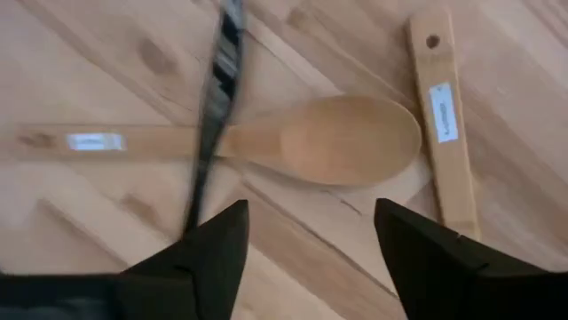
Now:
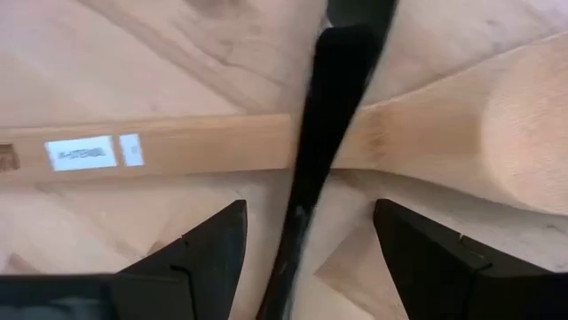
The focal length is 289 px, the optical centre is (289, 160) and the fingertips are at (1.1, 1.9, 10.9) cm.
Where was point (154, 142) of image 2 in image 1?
[129, 137]
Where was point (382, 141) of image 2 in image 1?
[237, 144]
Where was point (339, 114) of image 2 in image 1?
[214, 129]
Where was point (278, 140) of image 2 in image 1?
[190, 140]
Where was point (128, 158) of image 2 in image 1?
[115, 145]
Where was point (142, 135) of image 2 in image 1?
[123, 133]
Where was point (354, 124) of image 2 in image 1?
[224, 134]
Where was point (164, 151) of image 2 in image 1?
[134, 143]
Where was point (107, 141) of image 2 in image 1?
[104, 136]
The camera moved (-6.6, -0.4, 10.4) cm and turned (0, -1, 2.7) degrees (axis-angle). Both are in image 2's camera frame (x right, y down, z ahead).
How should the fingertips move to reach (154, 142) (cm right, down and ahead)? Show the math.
Same point in image 1: (129, 137)
Lens distortion: small, but the shift is too small to rely on once the turn is undone
Depth by eye ≈ 11.2 cm
Right of the camera = (x - centre x) · depth / focal length = (154 - 289) · 11.2 / 289 = -5.2 cm
Down from the camera = (y - centre y) · depth / focal length = (142 - 160) · 11.2 / 289 = -0.7 cm
Offset = (right, down, depth) - fingertips = (-5.2, -0.7, 11.2) - (1.1, 1.9, 10.9) = (-6.3, -2.6, 0.3) cm
Between the fingers? no
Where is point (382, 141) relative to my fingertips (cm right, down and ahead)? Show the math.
Same point in image 1: (237, 144)
Lens distortion: small
Without the rotation = (237, 144) rotated by (0, 1, -2.7) degrees = (241, 146)
Parallax in x = 241 - 382 = -141 px
Pixels from centre = 241 - 289 = -48 px
Depth = (focal length · move right - pixels from centre · move ahead) / parallax = (289 · (-6.6) - (-48) · 10.4) / (-141) = (-1907.4 - (-499.2)) / (-141) = -1408.2 / (-141) = 10.0 cm
Right of the camera = (x - centre x) · depth / focal length = (382 - 289) · 10.0 / 289 = 3.2 cm
Down from the camera = (y - centre y) · depth / focal length = (141 - 160) · 10.0 / 289 = -0.7 cm
Offset = (right, down, depth) - fingertips = (3.2, -0.7, 10.0) - (1.1, 1.9, 10.9) = (2.1, -2.6, -0.9) cm
Between the fingers? no
